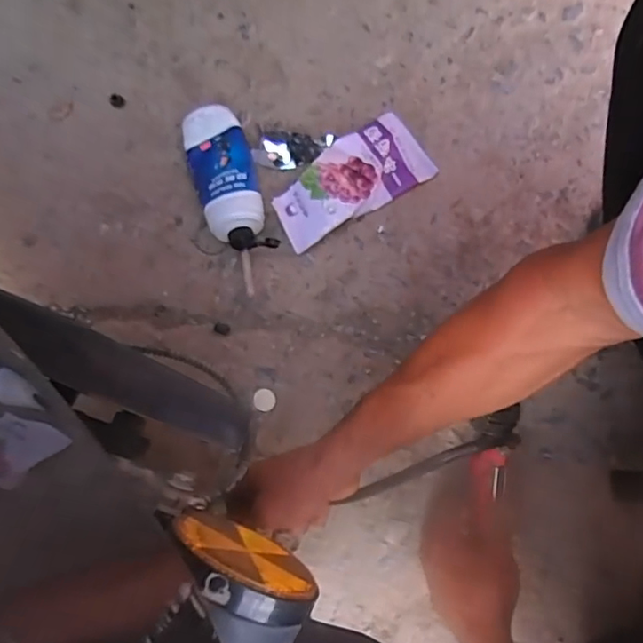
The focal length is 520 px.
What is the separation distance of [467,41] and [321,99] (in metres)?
0.21

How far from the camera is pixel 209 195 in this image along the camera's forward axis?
0.63 meters

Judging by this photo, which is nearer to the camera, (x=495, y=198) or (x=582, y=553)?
(x=582, y=553)

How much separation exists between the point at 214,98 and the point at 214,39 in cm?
8.5

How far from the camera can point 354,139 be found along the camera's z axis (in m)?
0.64

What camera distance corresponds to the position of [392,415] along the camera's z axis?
405mm

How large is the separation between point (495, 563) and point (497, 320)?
251 millimetres

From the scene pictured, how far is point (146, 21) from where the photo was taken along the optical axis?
2.452 feet

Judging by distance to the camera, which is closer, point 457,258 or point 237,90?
point 457,258

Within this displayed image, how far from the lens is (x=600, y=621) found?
51.5cm

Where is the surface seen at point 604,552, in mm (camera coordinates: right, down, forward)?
(303, 248, 525)

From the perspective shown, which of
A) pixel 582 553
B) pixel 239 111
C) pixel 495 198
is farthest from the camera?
pixel 239 111

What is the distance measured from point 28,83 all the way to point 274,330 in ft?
1.55

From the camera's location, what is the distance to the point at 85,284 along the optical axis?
668mm

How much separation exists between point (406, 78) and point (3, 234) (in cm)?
54.0

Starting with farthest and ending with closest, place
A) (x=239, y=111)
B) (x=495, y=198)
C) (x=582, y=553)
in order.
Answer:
(x=239, y=111) > (x=495, y=198) > (x=582, y=553)

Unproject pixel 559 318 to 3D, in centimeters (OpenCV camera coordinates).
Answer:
(15.2, -0.2, 31.8)

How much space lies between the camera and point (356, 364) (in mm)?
611

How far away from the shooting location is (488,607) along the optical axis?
0.43m

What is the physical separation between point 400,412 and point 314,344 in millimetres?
235

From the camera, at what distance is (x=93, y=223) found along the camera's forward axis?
2.255 ft

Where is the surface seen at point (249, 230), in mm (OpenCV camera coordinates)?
(-80, -105, 626)

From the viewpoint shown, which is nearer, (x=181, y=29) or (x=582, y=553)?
(x=582, y=553)
